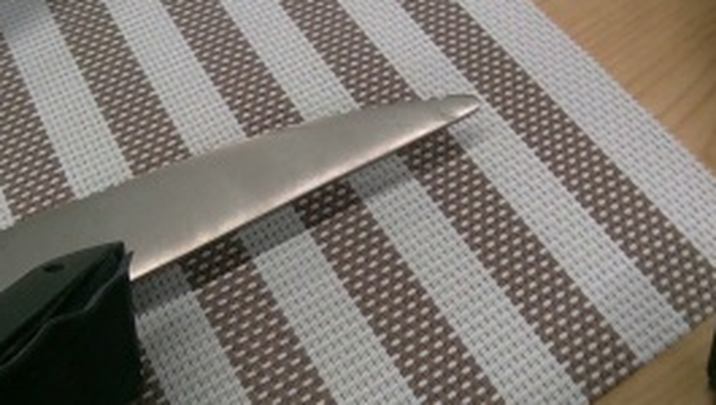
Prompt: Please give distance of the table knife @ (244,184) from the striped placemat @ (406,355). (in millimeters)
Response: I'd say 40 millimeters.

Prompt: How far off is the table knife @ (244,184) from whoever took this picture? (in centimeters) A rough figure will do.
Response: Its depth is about 10 centimeters.

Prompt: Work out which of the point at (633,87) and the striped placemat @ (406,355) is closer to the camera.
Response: Closer: the striped placemat @ (406,355)

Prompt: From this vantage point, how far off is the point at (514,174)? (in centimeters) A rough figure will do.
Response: 11 centimeters, roughly.

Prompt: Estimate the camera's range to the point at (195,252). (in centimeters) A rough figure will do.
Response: Looks like 10 centimeters.

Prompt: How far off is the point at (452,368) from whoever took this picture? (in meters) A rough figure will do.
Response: 0.09 meters or so.

